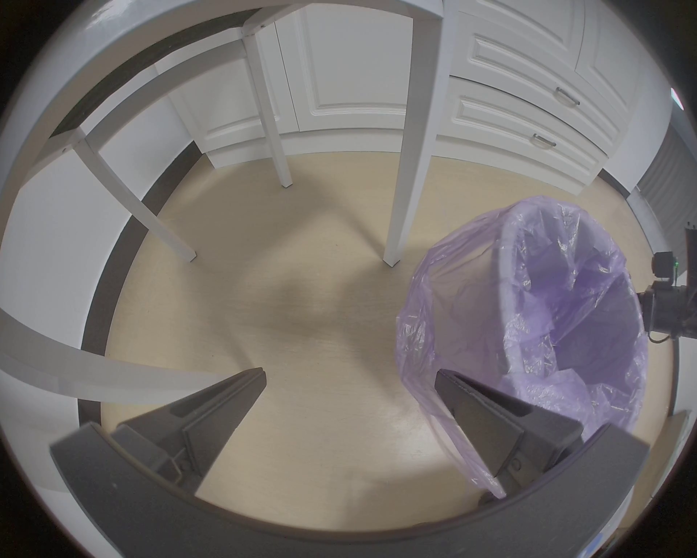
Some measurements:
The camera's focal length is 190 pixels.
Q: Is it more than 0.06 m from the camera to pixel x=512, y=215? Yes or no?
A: yes
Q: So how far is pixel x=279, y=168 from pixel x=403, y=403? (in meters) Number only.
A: 0.576
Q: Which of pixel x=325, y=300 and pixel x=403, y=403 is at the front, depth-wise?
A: pixel x=403, y=403
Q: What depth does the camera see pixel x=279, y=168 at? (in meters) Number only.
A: 0.427
